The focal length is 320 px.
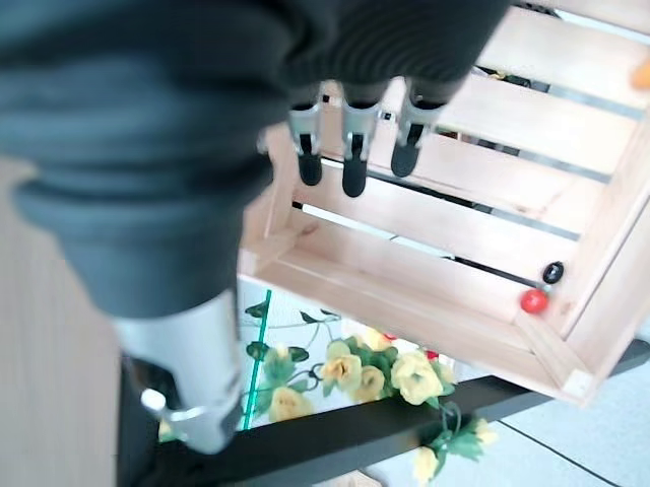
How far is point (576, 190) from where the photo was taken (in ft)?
1.032

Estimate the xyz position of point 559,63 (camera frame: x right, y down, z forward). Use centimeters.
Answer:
(22.8, -18.0, 29.2)

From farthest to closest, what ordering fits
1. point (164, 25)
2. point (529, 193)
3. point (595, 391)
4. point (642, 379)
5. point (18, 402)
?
1. point (642, 379)
2. point (529, 193)
3. point (595, 391)
4. point (18, 402)
5. point (164, 25)

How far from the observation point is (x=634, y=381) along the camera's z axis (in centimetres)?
45.8

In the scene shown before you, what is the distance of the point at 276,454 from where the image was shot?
0.153 metres

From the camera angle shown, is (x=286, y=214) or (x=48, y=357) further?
(x=286, y=214)

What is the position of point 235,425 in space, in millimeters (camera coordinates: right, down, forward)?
(-20, 45, 87)

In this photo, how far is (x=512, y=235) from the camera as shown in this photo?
340 millimetres

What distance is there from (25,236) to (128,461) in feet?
0.303

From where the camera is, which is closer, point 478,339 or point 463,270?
point 478,339

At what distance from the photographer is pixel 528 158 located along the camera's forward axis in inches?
12.57

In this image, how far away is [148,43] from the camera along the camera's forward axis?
40 mm

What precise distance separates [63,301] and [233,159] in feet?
0.242

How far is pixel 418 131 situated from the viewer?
0.495ft

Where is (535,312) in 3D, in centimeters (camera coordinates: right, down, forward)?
(23.8, 5.5, 34.0)

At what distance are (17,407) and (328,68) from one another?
0.403 ft

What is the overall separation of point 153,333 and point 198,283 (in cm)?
1.4

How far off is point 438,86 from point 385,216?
0.898 feet

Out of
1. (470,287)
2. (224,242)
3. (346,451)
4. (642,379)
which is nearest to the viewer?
(224,242)

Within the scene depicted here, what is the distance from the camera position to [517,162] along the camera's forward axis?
32.2 centimetres

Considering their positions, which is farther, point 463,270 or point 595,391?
point 463,270

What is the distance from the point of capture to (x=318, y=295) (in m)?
0.302

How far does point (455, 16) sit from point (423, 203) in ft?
1.008
